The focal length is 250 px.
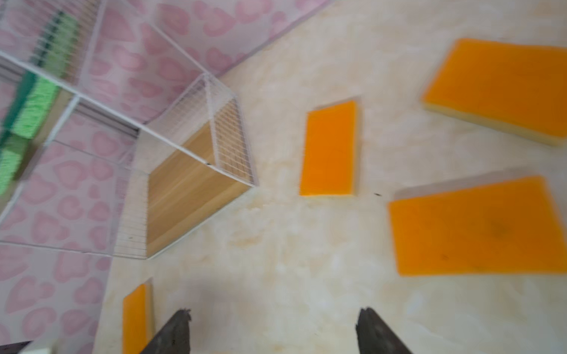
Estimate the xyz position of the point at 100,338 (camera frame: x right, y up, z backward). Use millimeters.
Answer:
(-403, -332, -531)

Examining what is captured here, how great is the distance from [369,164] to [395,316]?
0.499 ft

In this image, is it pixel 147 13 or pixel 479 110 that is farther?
pixel 147 13

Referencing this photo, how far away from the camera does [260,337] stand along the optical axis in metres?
0.317

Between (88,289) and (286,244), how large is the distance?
0.608 metres

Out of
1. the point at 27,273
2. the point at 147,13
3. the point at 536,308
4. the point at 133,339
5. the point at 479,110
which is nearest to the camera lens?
the point at 536,308

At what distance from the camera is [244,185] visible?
0.395 m

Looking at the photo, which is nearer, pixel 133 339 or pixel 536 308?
pixel 536 308

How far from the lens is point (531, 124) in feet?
0.715

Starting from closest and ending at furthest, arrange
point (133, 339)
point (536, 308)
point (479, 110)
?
1. point (536, 308)
2. point (479, 110)
3. point (133, 339)

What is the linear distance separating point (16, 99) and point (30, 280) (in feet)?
1.803

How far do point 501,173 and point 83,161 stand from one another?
865 millimetres

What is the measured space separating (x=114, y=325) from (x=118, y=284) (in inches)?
3.06

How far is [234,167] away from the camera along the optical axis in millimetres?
417

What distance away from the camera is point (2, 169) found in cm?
22.8

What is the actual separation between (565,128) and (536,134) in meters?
0.017

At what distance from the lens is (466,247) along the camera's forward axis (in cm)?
21.6

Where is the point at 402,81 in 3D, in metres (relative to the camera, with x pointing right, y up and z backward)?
(0.143, 0.109, -0.314)

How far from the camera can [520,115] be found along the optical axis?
0.224 meters

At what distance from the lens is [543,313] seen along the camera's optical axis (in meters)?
0.196

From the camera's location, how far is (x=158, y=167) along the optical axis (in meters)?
0.575

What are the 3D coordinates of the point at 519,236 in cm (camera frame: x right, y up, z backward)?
(18.0, -4.3, -20.0)

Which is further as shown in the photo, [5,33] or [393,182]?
[5,33]
